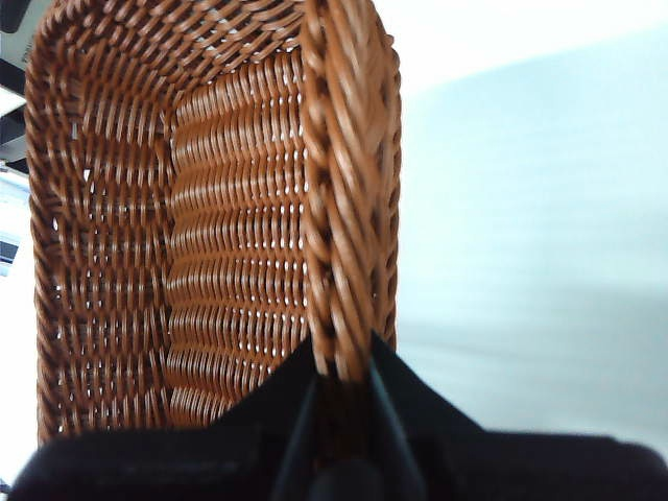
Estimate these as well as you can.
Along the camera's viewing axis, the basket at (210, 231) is 22.9 cm out.
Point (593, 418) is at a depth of 24.0 cm.
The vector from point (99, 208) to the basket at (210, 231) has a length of 5.6 cm.
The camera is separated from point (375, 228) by 11.6 cm.
